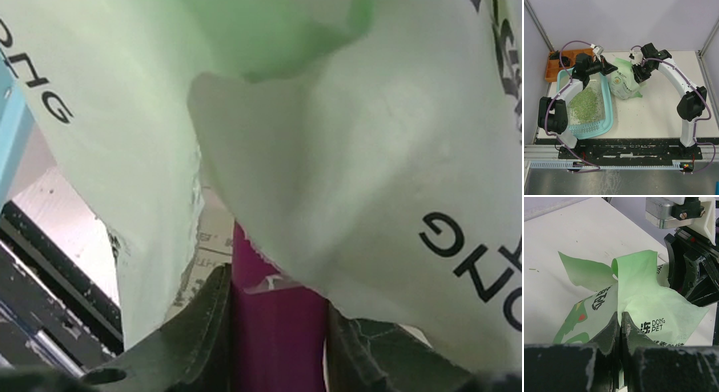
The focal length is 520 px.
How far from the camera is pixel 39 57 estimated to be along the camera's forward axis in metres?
0.094

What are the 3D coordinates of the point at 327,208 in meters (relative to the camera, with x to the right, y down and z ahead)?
(0.012, 0.002, 0.093)

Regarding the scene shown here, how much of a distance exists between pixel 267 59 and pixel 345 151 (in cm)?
2.1

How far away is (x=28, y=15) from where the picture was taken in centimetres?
8.9

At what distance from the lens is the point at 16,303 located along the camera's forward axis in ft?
1.575

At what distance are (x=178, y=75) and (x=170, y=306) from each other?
0.050 metres

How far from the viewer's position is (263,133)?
0.086 m

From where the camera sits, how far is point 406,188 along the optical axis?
0.313 feet

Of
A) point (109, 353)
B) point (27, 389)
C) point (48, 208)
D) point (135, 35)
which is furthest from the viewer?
point (109, 353)

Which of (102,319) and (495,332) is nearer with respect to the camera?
(495,332)

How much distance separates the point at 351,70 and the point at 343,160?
0.016 metres

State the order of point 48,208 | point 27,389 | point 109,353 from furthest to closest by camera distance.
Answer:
point 109,353
point 48,208
point 27,389

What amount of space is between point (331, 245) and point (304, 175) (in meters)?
0.014

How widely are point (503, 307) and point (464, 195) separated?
24mm

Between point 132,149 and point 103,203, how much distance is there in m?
0.023

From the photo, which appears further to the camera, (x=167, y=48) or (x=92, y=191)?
(x=92, y=191)

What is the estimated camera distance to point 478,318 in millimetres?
100

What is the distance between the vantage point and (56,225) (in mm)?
431

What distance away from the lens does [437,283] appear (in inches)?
3.92

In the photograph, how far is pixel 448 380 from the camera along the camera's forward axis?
6.9 cm

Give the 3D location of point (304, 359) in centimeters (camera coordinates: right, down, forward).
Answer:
(0.9, 3.3, 10.5)

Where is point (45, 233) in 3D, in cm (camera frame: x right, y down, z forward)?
(-17.8, 3.2, 43.9)

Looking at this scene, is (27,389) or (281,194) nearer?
(27,389)
